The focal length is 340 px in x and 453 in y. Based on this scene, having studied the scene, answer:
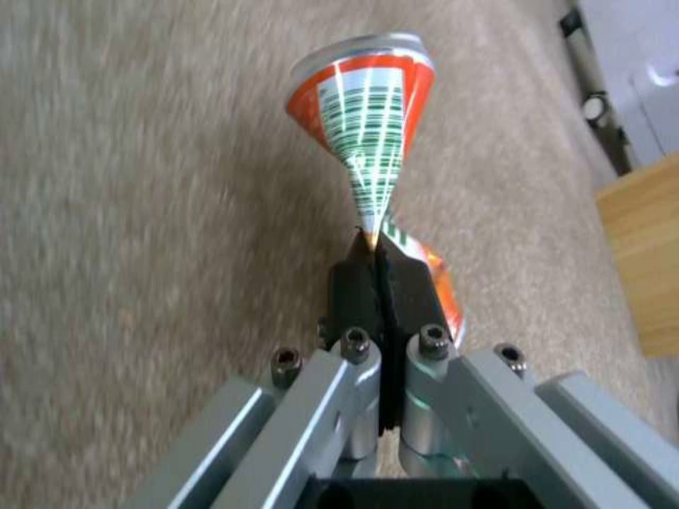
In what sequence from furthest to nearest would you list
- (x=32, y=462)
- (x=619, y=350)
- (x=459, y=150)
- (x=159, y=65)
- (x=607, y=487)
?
(x=619, y=350) > (x=459, y=150) > (x=159, y=65) > (x=32, y=462) > (x=607, y=487)

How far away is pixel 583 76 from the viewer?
95.0 centimetres

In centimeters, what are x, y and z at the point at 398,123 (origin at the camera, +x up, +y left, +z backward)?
(3.6, -2.2, -12.6)

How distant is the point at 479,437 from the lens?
75 millimetres

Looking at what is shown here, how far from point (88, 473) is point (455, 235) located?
9.27 inches

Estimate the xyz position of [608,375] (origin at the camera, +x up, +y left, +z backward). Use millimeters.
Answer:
(-114, -339, -425)

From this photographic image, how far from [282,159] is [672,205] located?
2.318ft

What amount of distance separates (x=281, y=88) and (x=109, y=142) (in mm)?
87

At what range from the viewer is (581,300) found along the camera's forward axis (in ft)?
1.408

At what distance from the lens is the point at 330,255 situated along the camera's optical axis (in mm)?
174

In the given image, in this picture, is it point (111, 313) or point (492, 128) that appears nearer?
point (111, 313)

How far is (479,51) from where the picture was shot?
0.415 metres

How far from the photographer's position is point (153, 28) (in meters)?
0.143

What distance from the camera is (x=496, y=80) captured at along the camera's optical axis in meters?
0.428

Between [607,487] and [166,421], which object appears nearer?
[607,487]

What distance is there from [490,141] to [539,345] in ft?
0.533

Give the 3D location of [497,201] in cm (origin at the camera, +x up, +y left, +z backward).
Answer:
(3.9, -15.3, -33.0)

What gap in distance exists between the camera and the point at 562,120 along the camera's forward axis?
2.080ft

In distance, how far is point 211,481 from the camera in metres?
0.063

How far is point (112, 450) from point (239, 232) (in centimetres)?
7.2

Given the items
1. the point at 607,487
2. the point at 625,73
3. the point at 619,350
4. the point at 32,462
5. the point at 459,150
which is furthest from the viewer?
the point at 625,73

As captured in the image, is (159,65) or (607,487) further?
(159,65)
